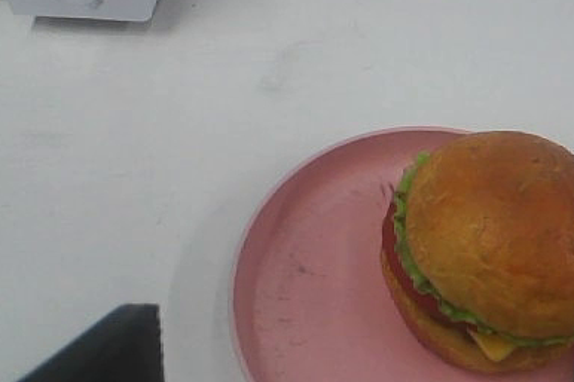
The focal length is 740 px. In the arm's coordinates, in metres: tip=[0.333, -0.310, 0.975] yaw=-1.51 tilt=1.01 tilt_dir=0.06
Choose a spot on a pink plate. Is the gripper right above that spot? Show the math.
Pink plate: at (320, 341)
Spot straight below the gripper: below the picture
Gap right in the picture ≈ -0.017 m
Gap up in the picture ≈ 0.109 m
Picture right, in the arm's axes = (cos(yaw), sin(yaw)) = (cos(-1.51), sin(-1.51)) = (0.061, -0.998)
Picture up, in the arm's axes = (-sin(yaw), cos(yaw)) = (0.998, 0.061)
Move = gap right × picture right + gap up × picture up = -0.017 × (0.061, -0.998) + 0.109 × (0.998, 0.061) = (0.108, 0.024) m
New position = tip + move = (0.333, -0.310) + (0.108, 0.024) = (0.441, -0.286) m
Distance to move = √(0.108² + 0.024²) = 0.111 m
Lined up (within 0.02 m)? 0.111 ≥ 0.02, so no
